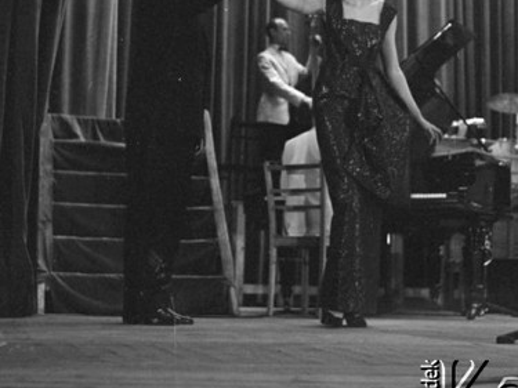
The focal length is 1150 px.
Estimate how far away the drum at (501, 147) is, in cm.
844.5
